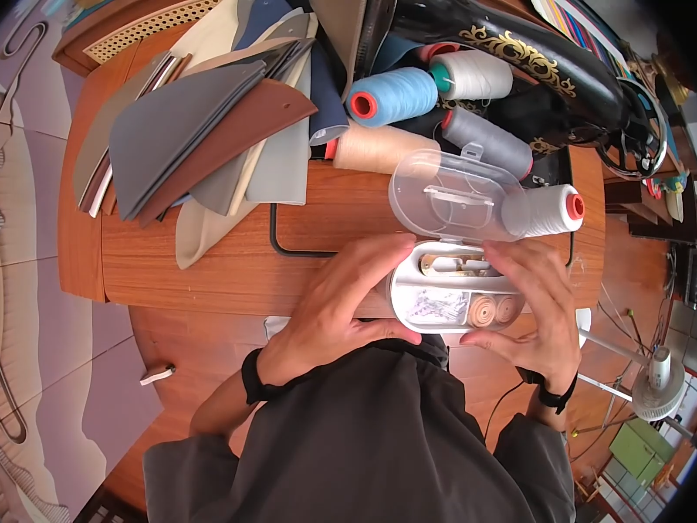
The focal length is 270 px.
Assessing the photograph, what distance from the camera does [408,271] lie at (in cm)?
20.9

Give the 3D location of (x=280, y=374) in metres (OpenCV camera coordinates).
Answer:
(-0.065, 0.111, 0.241)

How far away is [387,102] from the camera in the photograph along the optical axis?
0.186m

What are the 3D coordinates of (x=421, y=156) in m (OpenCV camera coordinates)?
(0.070, -0.099, 0.231)

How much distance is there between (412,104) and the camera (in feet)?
0.683

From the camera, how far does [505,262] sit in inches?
6.89

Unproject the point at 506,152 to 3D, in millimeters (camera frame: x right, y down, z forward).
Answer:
(172, -118, 234)

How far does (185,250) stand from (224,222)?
6.4 centimetres

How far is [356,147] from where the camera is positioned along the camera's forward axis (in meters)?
0.220

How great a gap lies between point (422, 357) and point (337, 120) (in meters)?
0.412

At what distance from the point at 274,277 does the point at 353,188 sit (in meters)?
0.124

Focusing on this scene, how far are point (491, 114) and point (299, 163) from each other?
26.1 centimetres

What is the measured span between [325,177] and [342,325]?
0.156 metres

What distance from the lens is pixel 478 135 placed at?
0.235 metres

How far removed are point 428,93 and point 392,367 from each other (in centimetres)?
35.9

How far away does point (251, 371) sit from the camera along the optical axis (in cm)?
25.2

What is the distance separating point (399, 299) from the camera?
20.1 cm

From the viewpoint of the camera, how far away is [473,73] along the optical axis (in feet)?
0.703
